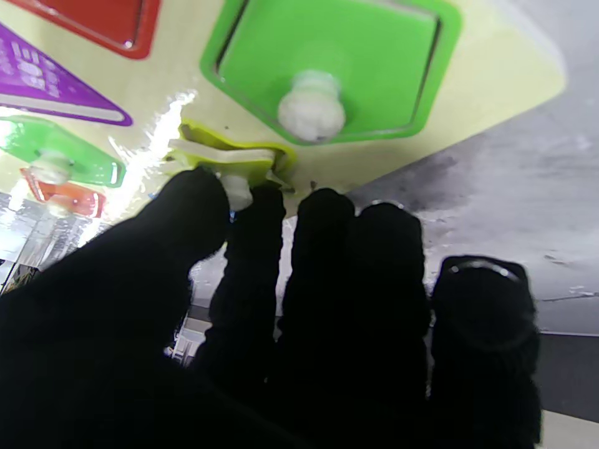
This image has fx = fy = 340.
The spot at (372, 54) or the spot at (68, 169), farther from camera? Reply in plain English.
That would be the spot at (68, 169).
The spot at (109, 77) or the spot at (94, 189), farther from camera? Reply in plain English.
That would be the spot at (94, 189).
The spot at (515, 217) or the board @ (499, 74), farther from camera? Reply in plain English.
That would be the spot at (515, 217).
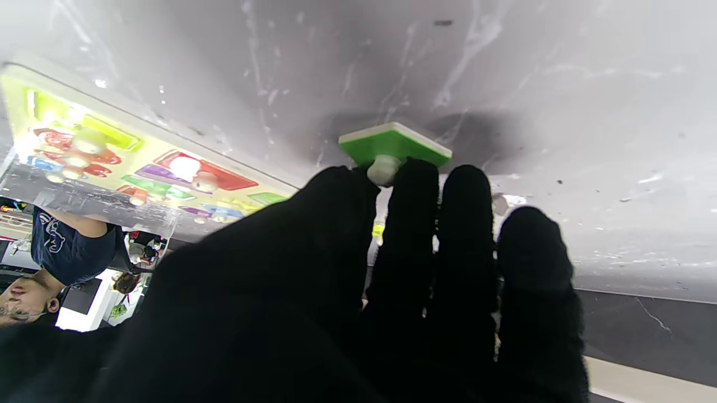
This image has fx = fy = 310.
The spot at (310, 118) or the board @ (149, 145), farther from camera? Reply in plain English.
That would be the board @ (149, 145).
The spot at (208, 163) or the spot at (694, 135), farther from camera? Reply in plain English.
That would be the spot at (208, 163).
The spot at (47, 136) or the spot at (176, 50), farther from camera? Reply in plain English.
That would be the spot at (47, 136).
